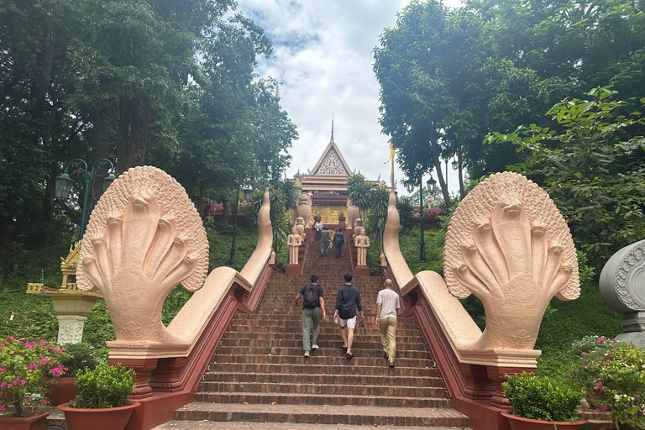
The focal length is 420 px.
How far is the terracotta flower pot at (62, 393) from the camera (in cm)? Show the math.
Edges: (62, 377), (62, 403)
Physical size ≈ 25.6 cm
Size in the image = 403 - 377 = 26 px
Distance from the camera = focal length × physical size / size in the image = 420 × 25.6 / 26 = 413.5 cm
